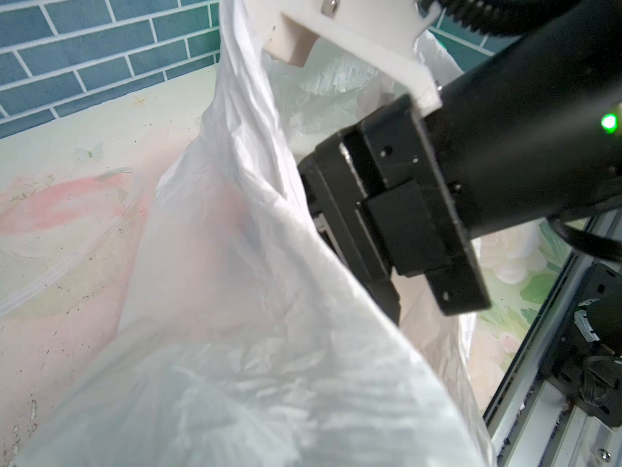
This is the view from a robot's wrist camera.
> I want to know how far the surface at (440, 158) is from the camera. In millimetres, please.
94mm.
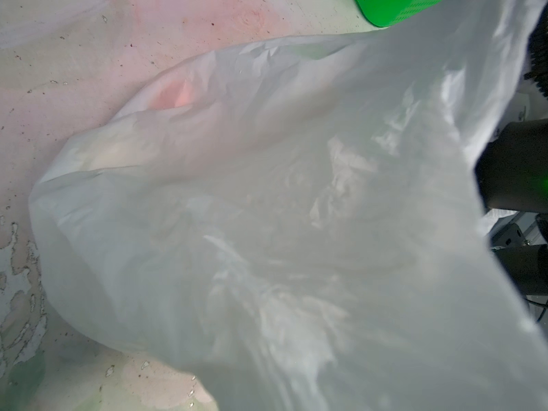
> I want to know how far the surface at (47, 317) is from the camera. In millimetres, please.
180mm.
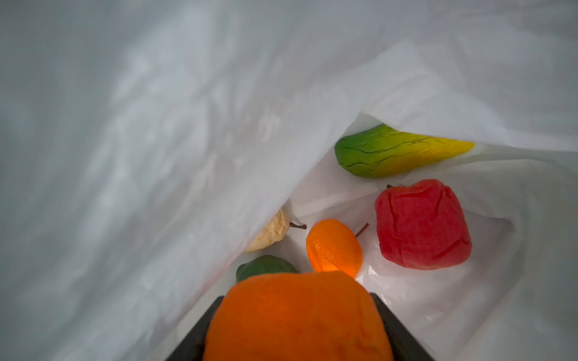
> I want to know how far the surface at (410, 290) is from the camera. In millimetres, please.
194mm.
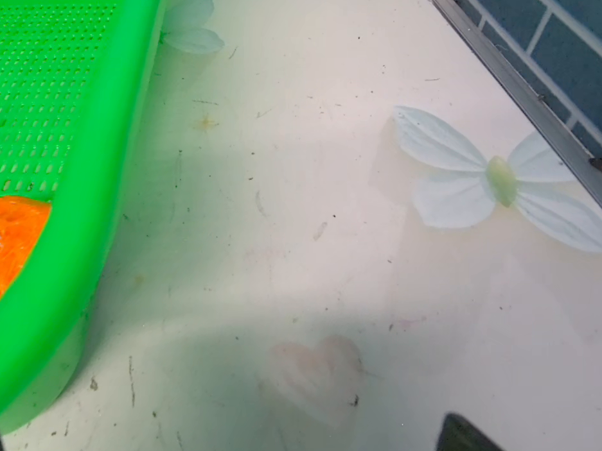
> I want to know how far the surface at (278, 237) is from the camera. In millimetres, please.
212mm.
